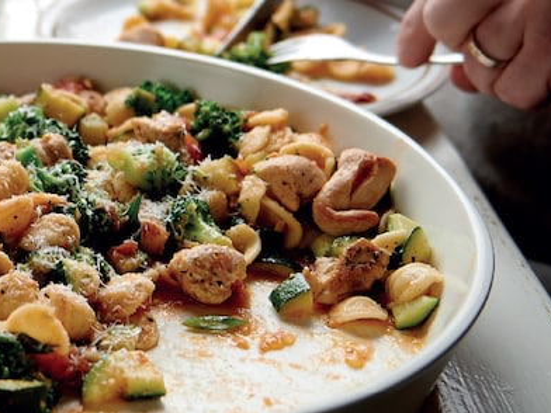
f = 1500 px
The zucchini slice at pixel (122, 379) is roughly 1.9 cm across.
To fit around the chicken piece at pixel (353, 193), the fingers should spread 2.8 cm.
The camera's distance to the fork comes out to 85.7 cm.
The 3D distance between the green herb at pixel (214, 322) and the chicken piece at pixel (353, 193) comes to 10.7 cm.
